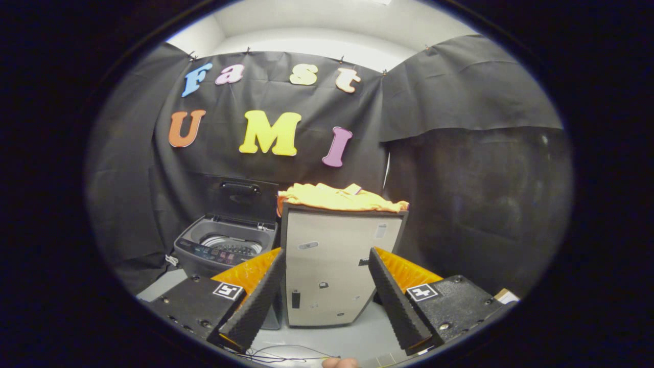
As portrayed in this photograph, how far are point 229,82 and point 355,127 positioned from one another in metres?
1.004

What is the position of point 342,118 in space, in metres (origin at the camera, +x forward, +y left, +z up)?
(1.030, -0.070, 0.520)

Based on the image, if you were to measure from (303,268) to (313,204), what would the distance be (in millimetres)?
260

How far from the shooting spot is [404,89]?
801 mm

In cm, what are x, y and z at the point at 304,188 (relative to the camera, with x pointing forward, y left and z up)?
(54.9, 9.2, -1.2)

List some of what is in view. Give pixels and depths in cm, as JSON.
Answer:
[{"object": "yellow clothes", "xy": [340, 198], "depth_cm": 50.9}, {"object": "pale box", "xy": [337, 266], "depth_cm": 48.7}, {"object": "open washing machine", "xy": [225, 248], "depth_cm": 58.7}]

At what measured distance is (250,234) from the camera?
64.6 centimetres

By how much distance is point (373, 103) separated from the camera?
1067 mm

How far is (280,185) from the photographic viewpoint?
39.45 inches

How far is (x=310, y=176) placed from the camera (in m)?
1.044

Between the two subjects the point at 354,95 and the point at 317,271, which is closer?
the point at 317,271

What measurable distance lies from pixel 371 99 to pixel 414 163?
669 mm

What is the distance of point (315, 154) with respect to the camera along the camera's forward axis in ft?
3.364

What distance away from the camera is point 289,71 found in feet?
2.849

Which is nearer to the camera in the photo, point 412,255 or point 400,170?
point 412,255

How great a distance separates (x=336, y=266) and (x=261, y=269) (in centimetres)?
45.1

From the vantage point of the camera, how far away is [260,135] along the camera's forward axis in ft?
2.972

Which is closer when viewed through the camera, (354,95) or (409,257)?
(409,257)
